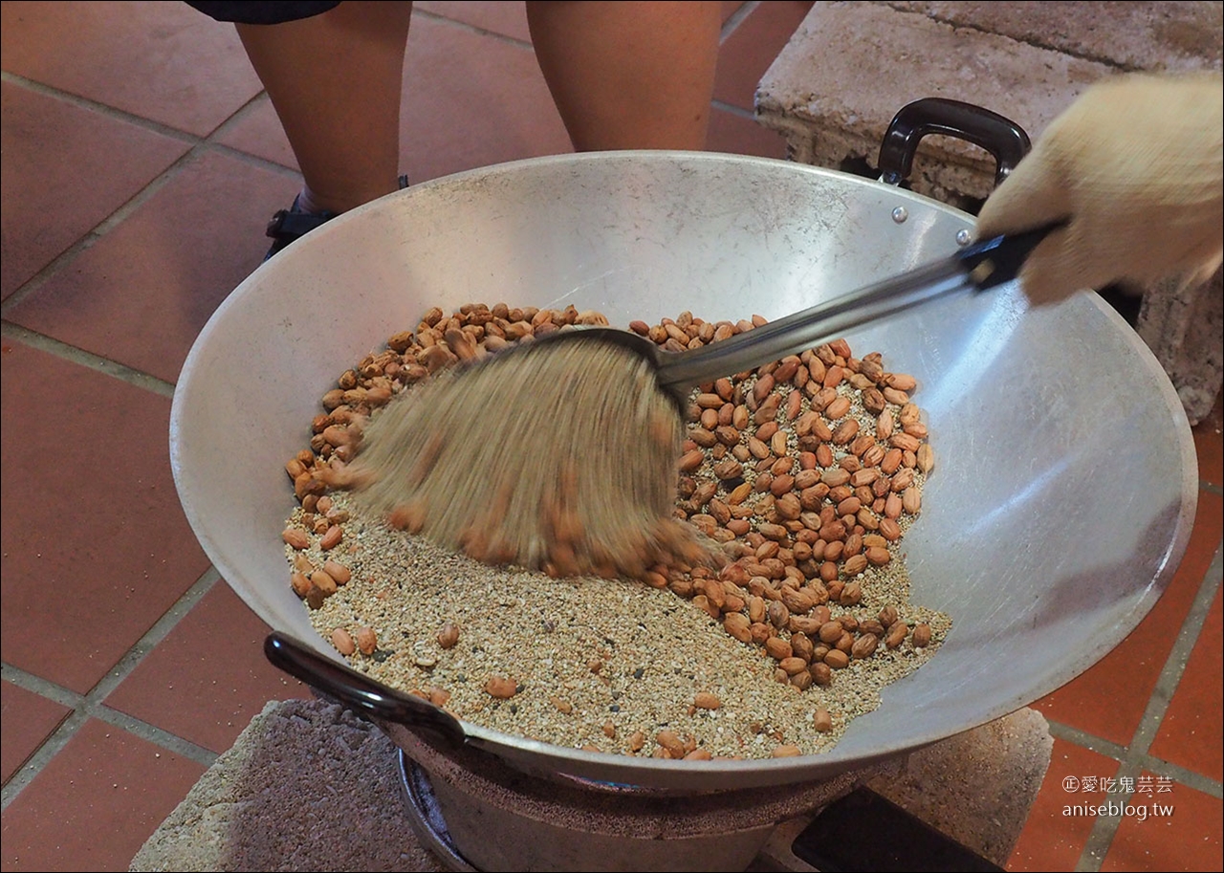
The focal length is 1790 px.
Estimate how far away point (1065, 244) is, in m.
0.803
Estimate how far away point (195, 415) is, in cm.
89.5
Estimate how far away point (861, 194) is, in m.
1.039
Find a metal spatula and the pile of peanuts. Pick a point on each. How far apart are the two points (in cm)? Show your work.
Metal spatula: at (826, 316), depth ≈ 87.8 cm
Pile of peanuts: at (739, 480), depth ≈ 103.6 cm
Gap in the image plane ≈ 9.0 cm
Depth gap = 103.6 - 87.8 = 15.8 cm
Straight-line distance = √(gap in the image plane² + depth gap²) = √(9.0² + 15.8²) = 18.2 cm
